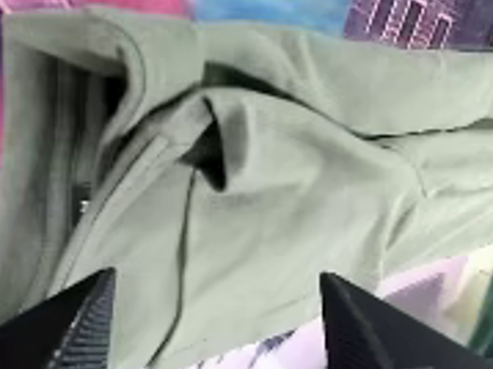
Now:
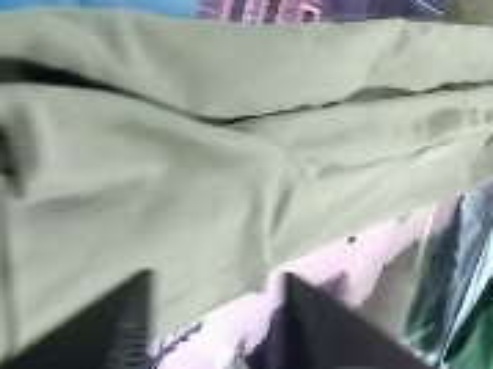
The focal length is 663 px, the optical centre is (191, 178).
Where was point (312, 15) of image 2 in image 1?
[447, 24]
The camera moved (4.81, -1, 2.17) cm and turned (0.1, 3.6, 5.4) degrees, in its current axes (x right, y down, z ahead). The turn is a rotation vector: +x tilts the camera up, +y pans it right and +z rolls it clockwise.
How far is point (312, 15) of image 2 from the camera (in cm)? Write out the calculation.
Match in image 1: (447, 24)
Lens distortion: small
Without the rotation = (447, 24) rotated by (-0.1, -3.6, -5.4) degrees = (385, 7)
Parallax in x = 385 - 312 = 73 px
Pixels from centre = 385 - 191 = 194 px
Depth = (focal length · move right - pixels from centre · move ahead) / parallax = (663 · 4.81 - 194 · 2.17) / 73 = (3189.03 - 420.98) / 73 = 2768.05 / 73 = 37.9 cm
